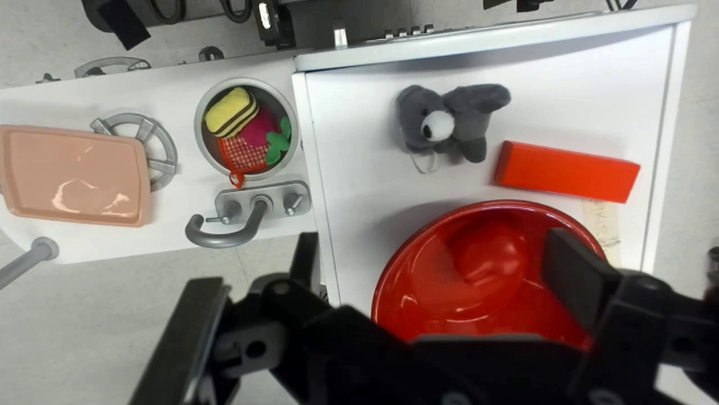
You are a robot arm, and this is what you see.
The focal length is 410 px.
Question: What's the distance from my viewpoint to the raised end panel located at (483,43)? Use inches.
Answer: 8.4in

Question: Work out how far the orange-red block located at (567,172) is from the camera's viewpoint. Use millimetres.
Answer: 279mm

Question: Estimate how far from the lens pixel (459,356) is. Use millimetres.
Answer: 90mm

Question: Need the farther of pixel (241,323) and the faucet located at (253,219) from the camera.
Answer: the faucet located at (253,219)

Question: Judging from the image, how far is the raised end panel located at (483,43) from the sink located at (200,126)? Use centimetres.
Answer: 52.9cm

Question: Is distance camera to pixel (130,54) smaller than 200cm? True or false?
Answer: true

